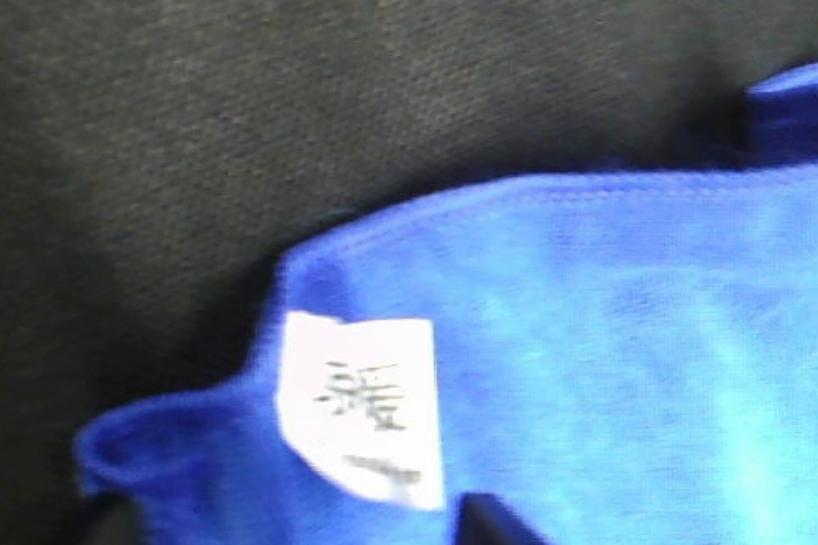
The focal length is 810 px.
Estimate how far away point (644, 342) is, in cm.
14.9
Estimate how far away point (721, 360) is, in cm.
15.8
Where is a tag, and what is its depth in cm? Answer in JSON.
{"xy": [365, 409], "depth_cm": 12.6}
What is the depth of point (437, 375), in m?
0.131
